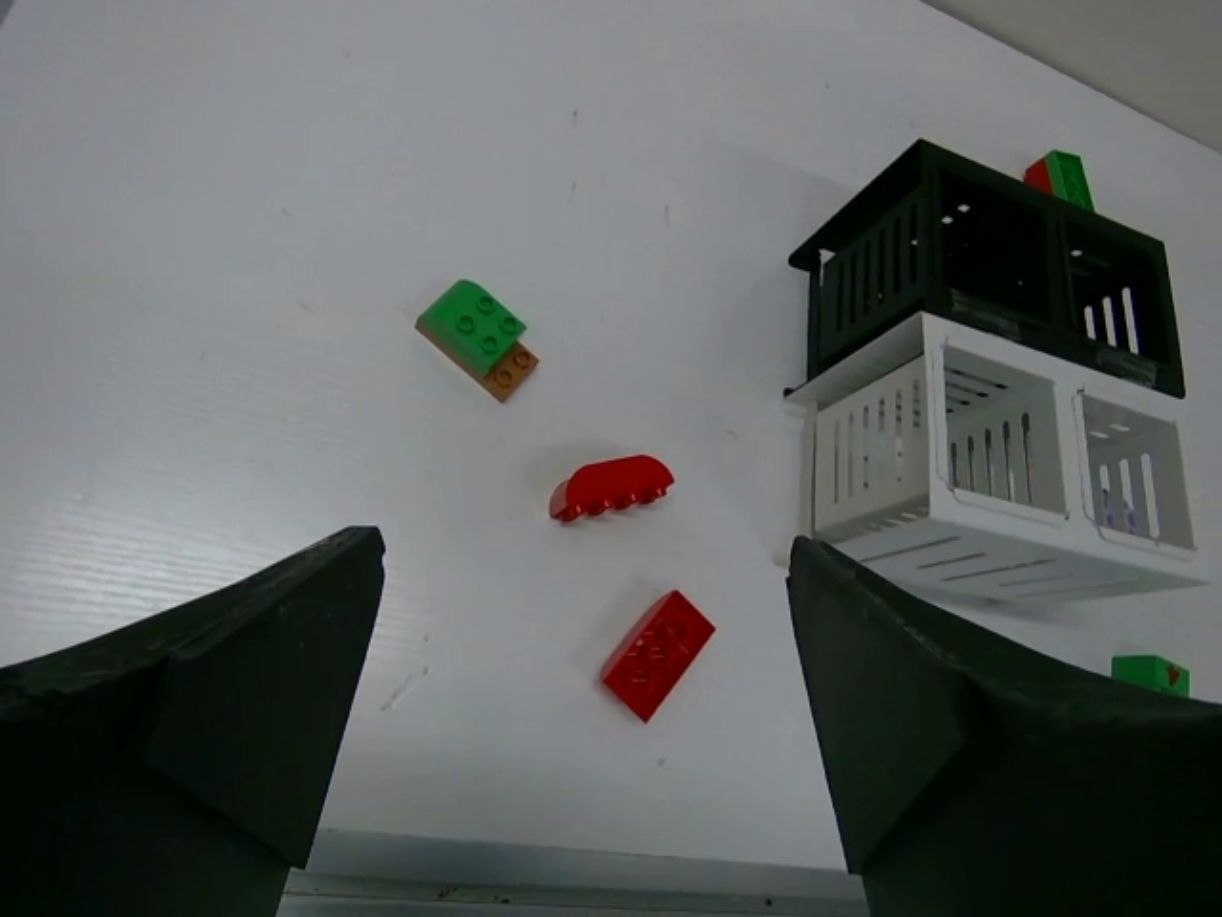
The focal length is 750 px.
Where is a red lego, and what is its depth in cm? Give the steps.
Position in the image: (655, 654)
Opposite edges: (620, 699), (695, 607)
Apparent size = √((695 − 620)² + (699 − 607)²) = 119 px
Actual size ≈ 6.2 cm
Depth = focal length × actual size / apparent size = 750 × 6.2 / 119 = 39.1 cm
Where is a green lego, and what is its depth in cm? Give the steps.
Position in the image: (468, 323)
Opposite edges: (439, 299), (505, 354)
Apparent size = √((505 − 439)² + (354 − 299)²) = 86 px
Actual size ≈ 4.5 cm
Depth = focal length × actual size / apparent size = 750 × 4.5 / 86 = 39.2 cm
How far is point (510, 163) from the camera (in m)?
0.457
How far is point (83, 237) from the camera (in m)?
0.361
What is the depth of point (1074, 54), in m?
0.700
